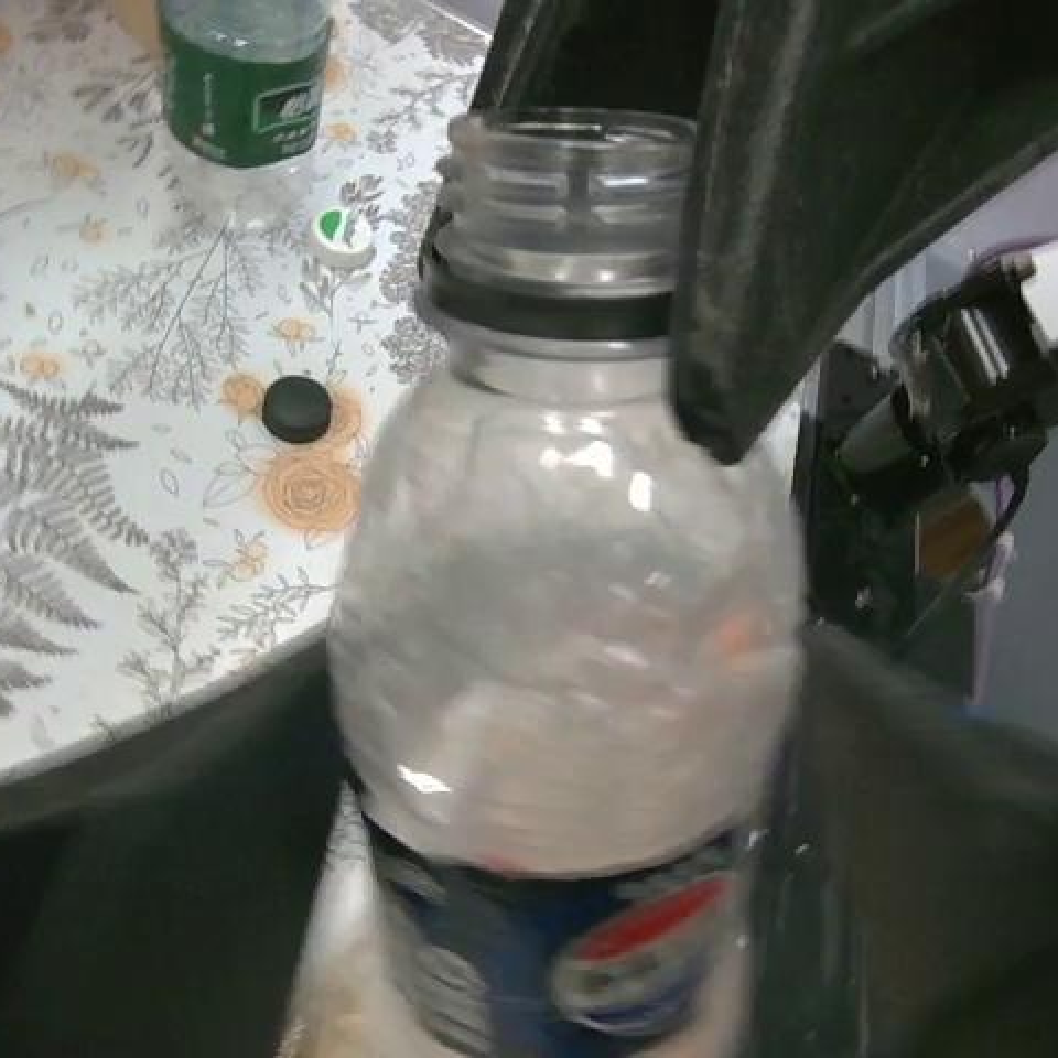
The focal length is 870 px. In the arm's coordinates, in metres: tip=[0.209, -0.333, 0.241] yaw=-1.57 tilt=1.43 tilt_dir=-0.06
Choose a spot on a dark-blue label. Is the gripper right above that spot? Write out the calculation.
Dark-blue label: pixel (516, 968)
Spot straight below the gripper: (583, 641)
Offset right in the picture: about -0.017 m
Offset up in the picture: about -0.053 m
Picture right, in the arm's axes = (cos(yaw), sin(yaw)) = (cos(-1.57), sin(-1.57)) = (0.001, -1.000)
Picture up, in the arm's axes = (-sin(yaw), cos(yaw)) = (1.000, 0.001)
Move = offset right * picture right + offset up * picture up = -0.017 * (0.001, -1.000) + (-0.053) * (1.000, 0.001) = (-0.053, 0.017) m
New position = tip + move = (0.209, -0.333) + (-0.053, 0.017) = (0.156, -0.316) m
Distance to move = sqrt((-0.053)^2 + 0.017^2) = 0.056 m
Lined up (within 0.02 m)? 0.056 >= 0.02, so no
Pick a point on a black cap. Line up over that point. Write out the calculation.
Black cap: pixel (296, 408)
Spot straight below the gripper: (583, 641)
Offset right in the picture: about -0.059 m
Offset up in the picture: about 0.185 m
Picture right, in the arm's axes = (cos(yaw), sin(yaw)) = (cos(-1.57), sin(-1.57)) = (0.001, -1.000)
Picture up, in the arm's axes = (-sin(yaw), cos(yaw)) = (1.000, 0.001)
Move = offset right * picture right + offset up * picture up = -0.059 * (0.001, -1.000) + 0.185 * (1.000, 0.001) = (0.185, 0.059) m
New position = tip + move = (0.209, -0.333) + (0.185, 0.059) = (0.394, -0.274) m
Distance to move = sqrt(0.185^2 + 0.059^2) = 0.194 m
Lined up before the move (within 0.02 m)? 0.194 >= 0.02, so no
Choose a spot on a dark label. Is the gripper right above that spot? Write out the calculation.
Dark label: pixel (239, 111)
Spot straight below the gripper: (583, 641)
Offset right in the picture: about -0.106 m
Offset up in the picture: about 0.277 m
Picture right, in the arm's axes = (cos(yaw), sin(yaw)) = (cos(-1.57), sin(-1.57)) = (0.001, -1.000)
Picture up, in the arm's axes = (-sin(yaw), cos(yaw)) = (1.000, 0.001)
Move = offset right * picture right + offset up * picture up = -0.106 * (0.001, -1.000) + 0.277 * (1.000, 0.001) = (0.277, 0.106) m
New position = tip + move = (0.209, -0.333) + (0.277, 0.106) = (0.486, -0.227) m
Distance to move = sqrt(0.277^2 + 0.106^2) = 0.297 m
Lined up (within 0.02 m)? 0.297 >= 0.02, so no
